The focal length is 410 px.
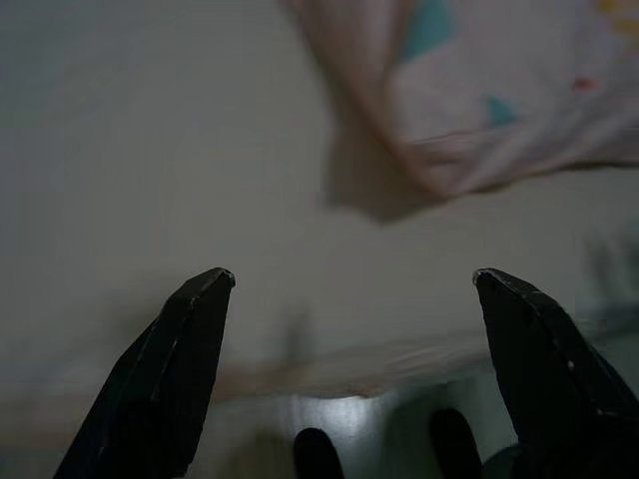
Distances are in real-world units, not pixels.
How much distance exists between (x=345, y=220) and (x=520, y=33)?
0.537 ft

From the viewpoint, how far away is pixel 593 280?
0.326 metres

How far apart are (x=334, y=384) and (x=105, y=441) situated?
0.256 meters

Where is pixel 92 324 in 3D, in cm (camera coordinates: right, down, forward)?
(-15.6, 5.9, 27.5)

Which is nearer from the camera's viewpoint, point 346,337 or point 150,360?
point 150,360

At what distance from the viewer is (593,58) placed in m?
0.251

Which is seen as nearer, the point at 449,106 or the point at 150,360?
the point at 150,360

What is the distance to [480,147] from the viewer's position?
22.6 cm

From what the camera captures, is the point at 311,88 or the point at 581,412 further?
the point at 311,88

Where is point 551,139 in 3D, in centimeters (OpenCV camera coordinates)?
(14.4, -6.2, 25.5)

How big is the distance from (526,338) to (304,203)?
245 millimetres

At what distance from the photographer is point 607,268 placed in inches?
13.07

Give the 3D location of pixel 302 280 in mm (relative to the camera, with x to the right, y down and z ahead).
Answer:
(-15, 31, 293)

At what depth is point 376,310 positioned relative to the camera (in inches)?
11.64

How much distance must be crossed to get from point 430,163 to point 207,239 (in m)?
0.166

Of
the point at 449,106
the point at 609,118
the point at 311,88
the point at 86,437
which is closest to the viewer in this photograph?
the point at 86,437

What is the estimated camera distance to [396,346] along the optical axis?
0.300m

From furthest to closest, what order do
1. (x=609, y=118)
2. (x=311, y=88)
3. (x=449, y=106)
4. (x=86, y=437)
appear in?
(x=311, y=88) > (x=609, y=118) > (x=449, y=106) > (x=86, y=437)

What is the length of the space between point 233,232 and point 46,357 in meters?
0.147

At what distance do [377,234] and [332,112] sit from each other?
4.50 inches

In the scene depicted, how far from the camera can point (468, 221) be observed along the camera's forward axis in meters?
0.321

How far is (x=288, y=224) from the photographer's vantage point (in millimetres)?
309

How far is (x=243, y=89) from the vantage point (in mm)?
357
